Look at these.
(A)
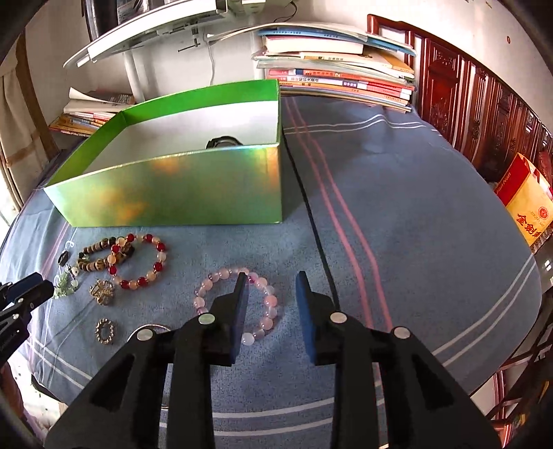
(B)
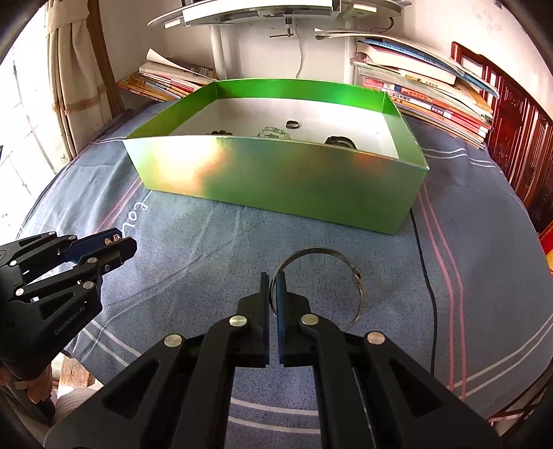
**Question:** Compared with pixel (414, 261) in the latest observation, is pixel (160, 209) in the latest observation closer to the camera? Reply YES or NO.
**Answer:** NO

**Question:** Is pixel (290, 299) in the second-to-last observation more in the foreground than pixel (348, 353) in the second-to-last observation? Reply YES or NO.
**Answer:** NO

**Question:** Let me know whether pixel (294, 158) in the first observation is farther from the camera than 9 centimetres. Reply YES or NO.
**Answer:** YES

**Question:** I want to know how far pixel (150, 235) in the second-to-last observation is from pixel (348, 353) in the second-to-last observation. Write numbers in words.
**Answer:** Eighteen centimetres

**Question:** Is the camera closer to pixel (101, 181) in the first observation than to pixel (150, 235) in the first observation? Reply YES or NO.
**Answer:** YES

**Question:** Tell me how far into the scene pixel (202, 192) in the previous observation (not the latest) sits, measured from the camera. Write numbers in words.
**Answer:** Fifteen centimetres

